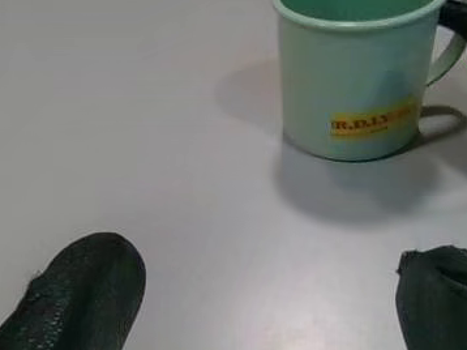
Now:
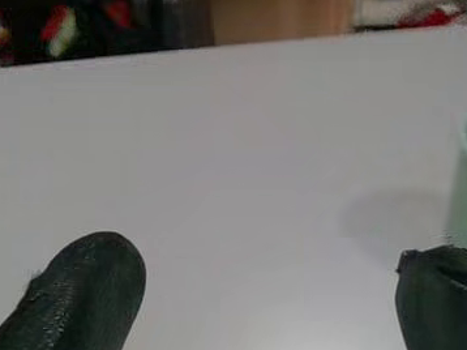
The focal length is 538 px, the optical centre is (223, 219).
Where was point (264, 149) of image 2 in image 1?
[214, 34]
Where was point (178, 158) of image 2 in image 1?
[131, 48]
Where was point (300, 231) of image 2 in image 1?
[247, 103]
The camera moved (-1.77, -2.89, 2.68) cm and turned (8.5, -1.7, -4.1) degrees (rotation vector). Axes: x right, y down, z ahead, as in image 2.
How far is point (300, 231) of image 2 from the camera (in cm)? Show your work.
Match in image 1: (247, 103)
Lens distortion: small
With the camera's turn undone = (247, 103) rotated by (-8.5, 1.7, 4.1) degrees = (268, 187)
Parallax in y = 187 − 231 = -44 px
Pixels from centre = 187 − 219 = -32 px
Depth = (focal length × move down − pixels from centre × move ahead) ÷ parallax = (538 × (-2.89) − (-32) × 2.68) ÷ (-44) = (-1554.82 − (-85.76)) ÷ (-44) = -1469.06 ÷ (-44) = 33.4 cm
